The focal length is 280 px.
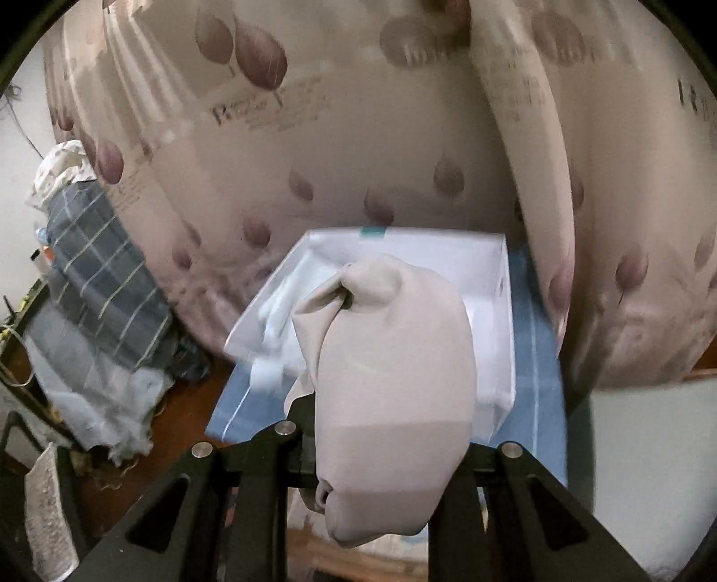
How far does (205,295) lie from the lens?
2.397 feet

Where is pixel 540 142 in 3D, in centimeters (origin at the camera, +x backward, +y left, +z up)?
(-19.1, -17.9, 16.1)

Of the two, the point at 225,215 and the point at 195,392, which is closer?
the point at 225,215

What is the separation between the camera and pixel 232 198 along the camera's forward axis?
539 millimetres

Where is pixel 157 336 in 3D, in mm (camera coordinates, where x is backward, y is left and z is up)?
(-776, 702, -105)

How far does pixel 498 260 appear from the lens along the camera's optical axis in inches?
13.49

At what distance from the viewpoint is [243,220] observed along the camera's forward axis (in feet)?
1.904

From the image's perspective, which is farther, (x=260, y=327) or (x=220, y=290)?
(x=220, y=290)

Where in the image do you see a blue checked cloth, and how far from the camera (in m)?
(533, 390), 0.286 m

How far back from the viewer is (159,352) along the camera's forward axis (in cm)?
79.6

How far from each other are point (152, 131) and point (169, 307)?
26.07 inches

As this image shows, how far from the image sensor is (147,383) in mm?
845

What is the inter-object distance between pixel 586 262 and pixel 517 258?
139 millimetres

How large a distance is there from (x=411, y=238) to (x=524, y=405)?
271mm

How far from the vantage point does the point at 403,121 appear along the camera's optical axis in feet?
1.198

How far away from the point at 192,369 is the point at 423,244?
3.298 ft

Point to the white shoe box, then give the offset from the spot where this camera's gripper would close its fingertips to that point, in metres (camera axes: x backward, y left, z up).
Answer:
(489,287), offset (-0.246, -0.192, 0.065)

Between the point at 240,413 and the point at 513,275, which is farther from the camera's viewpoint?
the point at 513,275

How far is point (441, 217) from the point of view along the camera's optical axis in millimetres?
492

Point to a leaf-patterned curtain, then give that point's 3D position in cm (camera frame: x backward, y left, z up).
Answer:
[359,148], at (-42.8, -0.2, 27.8)
